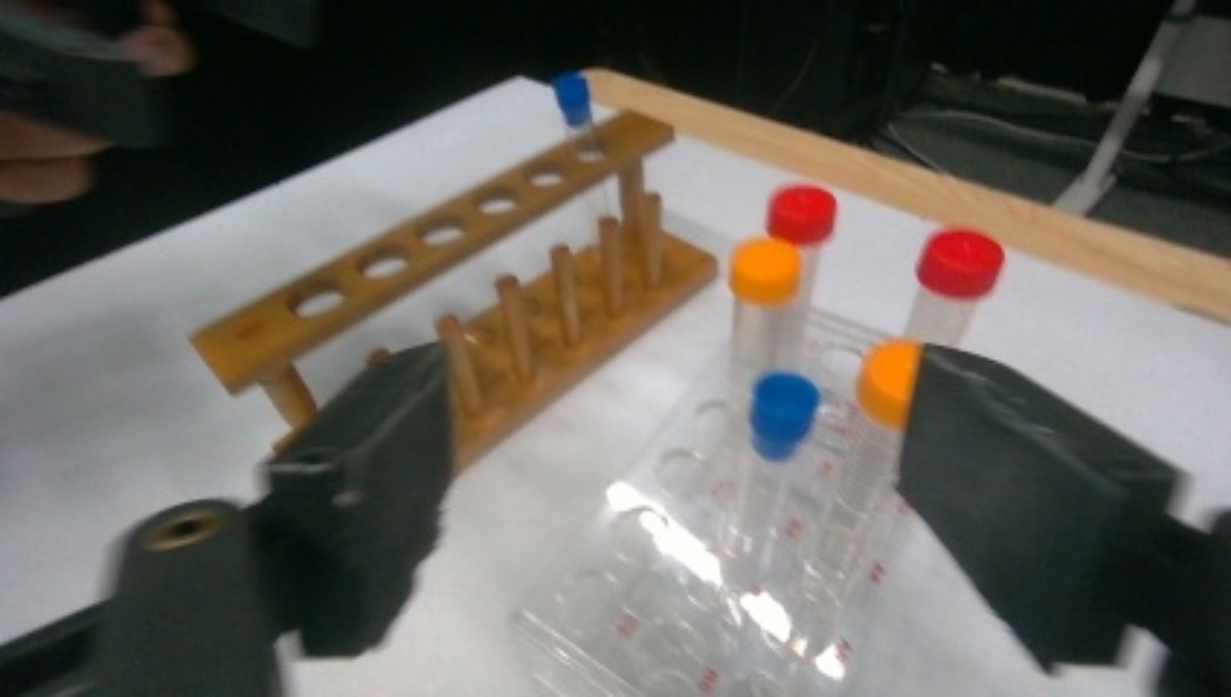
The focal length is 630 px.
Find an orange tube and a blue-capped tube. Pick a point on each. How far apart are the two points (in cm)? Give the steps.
Orange tube: pixel (886, 381), depth ≈ 15.1 cm
Blue-capped tube: pixel (782, 408), depth ≈ 15.3 cm
Gap across the image ≈ 2.5 cm
Depth gap = 15.3 - 15.1 = 0.2 cm
Distance = sqrt(gap across the image^2 + depth gap^2) = sqrt(2.5^2 + 0.2^2) = 2.5 cm
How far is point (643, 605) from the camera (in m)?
0.169
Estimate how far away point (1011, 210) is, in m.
0.437
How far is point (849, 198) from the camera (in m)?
0.422
